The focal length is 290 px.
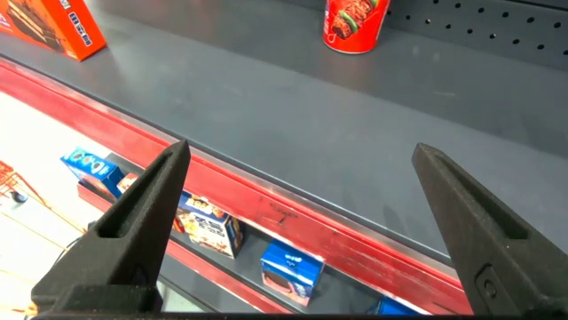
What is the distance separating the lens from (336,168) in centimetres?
27.3

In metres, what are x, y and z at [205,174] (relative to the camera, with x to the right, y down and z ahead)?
(-0.078, 0.015, 0.296)

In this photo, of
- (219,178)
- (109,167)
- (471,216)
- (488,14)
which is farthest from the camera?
(109,167)

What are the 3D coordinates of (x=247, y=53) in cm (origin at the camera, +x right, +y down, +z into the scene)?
(-4.5, -13.9, 37.7)

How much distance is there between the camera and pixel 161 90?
32.8 cm

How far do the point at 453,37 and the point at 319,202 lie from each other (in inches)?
12.68

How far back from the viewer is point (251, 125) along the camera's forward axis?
299mm

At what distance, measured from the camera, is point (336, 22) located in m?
0.356

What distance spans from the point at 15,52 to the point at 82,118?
5.84 inches

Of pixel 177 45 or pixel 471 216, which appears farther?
pixel 177 45

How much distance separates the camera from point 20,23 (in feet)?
1.161

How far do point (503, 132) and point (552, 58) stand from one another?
0.150m

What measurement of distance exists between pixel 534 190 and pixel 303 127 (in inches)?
9.05

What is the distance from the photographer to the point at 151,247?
88 mm

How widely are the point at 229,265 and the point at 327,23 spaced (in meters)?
0.479

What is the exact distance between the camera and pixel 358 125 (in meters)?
0.308

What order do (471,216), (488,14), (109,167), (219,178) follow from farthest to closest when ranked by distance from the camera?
(109,167) → (488,14) → (219,178) → (471,216)

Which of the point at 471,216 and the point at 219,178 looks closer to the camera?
the point at 471,216

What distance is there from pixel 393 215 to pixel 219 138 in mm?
177

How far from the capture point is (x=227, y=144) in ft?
0.928

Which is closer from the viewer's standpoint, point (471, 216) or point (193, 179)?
point (471, 216)

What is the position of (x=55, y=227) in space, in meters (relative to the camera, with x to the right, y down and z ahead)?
(-0.945, 0.278, 1.198)

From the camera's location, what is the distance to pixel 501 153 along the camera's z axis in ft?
0.981
